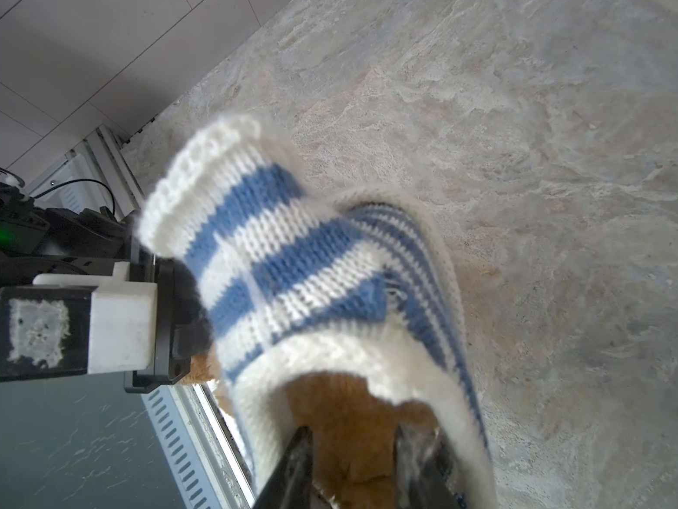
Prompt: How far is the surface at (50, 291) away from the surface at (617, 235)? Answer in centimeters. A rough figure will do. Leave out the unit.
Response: 48

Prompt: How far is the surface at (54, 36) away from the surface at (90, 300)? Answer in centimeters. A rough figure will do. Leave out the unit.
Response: 59

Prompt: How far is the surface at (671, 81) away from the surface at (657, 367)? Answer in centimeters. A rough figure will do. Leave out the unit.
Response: 33

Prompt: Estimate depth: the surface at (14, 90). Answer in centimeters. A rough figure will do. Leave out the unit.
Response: 49

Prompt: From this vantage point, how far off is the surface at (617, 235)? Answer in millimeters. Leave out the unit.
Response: 328

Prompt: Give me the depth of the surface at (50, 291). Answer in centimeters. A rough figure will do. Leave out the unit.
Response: 11

